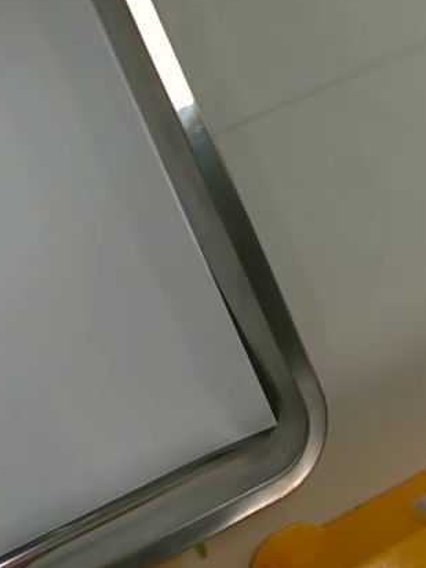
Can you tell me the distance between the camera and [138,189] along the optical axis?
0.266 meters

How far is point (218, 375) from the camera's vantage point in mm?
274

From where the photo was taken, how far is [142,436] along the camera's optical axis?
0.265m

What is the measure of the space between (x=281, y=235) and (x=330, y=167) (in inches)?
1.73

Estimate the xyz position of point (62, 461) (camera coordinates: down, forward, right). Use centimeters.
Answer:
(8.7, 25.6, -7.3)

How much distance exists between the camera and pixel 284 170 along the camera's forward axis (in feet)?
0.944

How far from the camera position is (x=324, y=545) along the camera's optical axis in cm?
26.8

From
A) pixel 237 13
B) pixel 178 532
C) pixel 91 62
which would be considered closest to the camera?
pixel 178 532

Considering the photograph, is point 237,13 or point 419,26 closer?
point 237,13

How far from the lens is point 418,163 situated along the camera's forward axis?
30.6cm

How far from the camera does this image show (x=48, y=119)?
0.257 metres

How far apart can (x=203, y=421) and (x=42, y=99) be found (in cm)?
17.3

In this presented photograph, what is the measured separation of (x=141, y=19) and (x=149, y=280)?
11.4 centimetres

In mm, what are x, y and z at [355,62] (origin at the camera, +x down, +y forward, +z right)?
(-114, 298, 73)

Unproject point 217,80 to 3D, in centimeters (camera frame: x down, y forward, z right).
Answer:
(-10.0, 27.9, 0.2)

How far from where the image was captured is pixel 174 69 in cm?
24.4

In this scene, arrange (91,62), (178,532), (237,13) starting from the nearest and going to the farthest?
(178,532), (91,62), (237,13)

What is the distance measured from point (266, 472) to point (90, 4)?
23.6 cm

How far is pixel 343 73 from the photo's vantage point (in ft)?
0.971

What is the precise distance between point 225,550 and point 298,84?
245mm

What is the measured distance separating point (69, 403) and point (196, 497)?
7.6 cm

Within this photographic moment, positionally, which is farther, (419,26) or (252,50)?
(419,26)

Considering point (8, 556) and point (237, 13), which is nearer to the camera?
point (8, 556)
